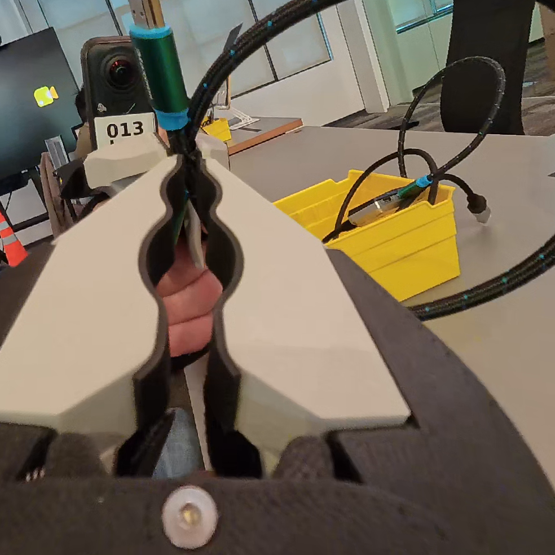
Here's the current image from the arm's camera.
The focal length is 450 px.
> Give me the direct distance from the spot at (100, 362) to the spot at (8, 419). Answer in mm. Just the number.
15
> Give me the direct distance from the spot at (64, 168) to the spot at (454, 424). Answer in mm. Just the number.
194
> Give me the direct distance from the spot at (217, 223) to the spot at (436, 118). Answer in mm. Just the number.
4582
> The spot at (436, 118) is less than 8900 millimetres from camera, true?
Yes
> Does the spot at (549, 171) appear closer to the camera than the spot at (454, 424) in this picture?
No
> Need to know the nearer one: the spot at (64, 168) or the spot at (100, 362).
spot at (100, 362)
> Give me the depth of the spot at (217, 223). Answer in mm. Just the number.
101
